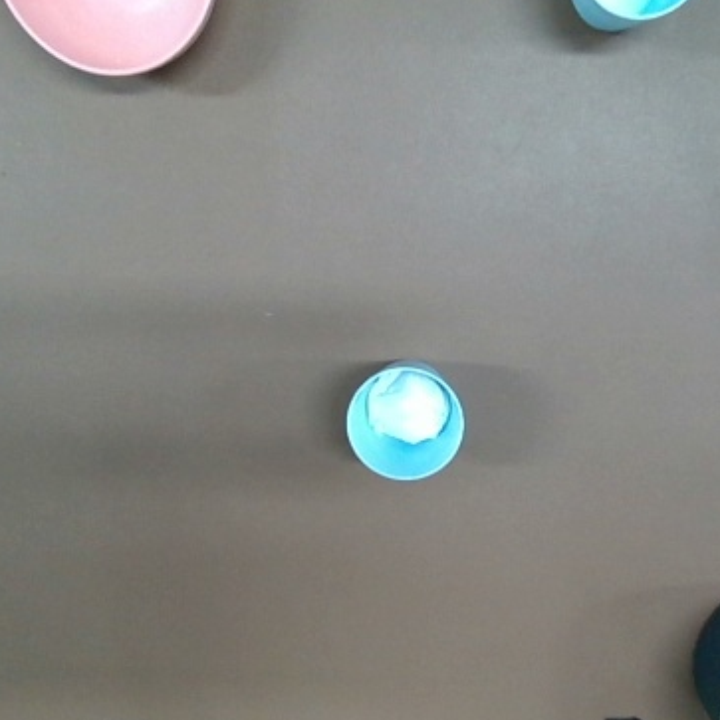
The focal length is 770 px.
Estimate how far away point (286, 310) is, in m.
0.563
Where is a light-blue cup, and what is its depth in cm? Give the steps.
Pixel: (397, 459)
Endpoints: (365, 382), (446, 463)
Size in the image = sqrt((446 - 365)^2 + (463 - 382)^2) = 115 px
True size: about 8.3 cm
Depth = focal length * true size / size in the image = 770 * 8.3 / 115 = 55.6 cm
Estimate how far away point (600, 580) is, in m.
0.622
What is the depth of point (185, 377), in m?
0.579
